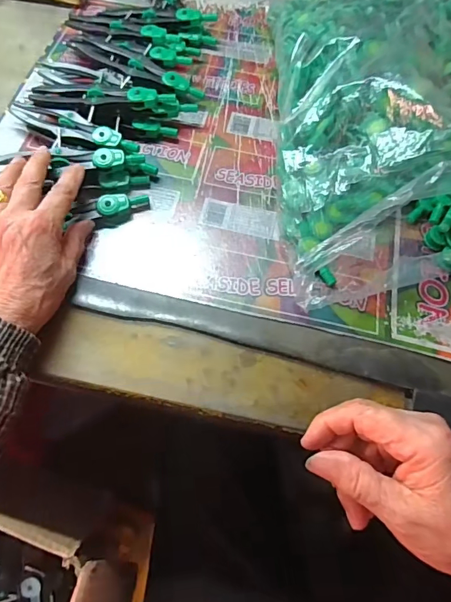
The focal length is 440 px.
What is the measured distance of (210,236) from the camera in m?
0.39

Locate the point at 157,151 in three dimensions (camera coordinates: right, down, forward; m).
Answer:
(-0.067, -0.147, 0.420)

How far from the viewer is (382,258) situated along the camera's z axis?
38.1 centimetres

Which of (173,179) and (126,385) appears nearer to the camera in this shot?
(126,385)

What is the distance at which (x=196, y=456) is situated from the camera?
0.50m

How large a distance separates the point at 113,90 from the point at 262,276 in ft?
0.77

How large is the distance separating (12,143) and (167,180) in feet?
0.53

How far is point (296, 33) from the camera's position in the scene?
0.42 metres

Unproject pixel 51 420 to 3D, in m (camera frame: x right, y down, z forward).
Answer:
(-0.351, 0.237, 0.884)

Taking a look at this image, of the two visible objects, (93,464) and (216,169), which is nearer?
(216,169)

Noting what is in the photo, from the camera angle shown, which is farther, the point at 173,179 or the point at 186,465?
the point at 186,465

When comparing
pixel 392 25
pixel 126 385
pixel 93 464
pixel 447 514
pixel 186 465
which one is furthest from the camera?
pixel 93 464

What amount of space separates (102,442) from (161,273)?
638 mm

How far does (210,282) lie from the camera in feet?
1.20

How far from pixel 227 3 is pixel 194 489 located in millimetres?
582

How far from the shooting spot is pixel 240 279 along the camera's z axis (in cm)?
36.7

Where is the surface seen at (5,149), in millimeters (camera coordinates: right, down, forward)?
(-216, -149, 414)

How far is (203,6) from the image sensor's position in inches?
20.90

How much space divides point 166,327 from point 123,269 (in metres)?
0.07

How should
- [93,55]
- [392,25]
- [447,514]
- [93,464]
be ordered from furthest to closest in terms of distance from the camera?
[93,464]
[93,55]
[392,25]
[447,514]

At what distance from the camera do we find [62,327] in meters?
0.34

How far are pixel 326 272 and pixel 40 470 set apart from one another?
0.75 meters

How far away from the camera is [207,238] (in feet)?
1.26
